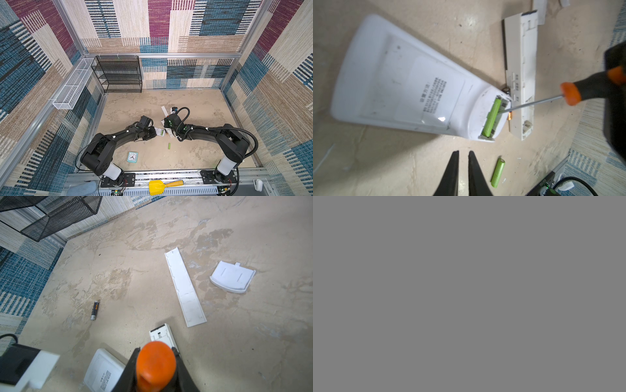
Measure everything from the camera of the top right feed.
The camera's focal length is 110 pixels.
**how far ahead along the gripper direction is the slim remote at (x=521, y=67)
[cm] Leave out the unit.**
5.5

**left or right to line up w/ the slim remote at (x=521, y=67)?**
right

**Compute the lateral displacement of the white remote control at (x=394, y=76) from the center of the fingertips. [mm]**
left: 40

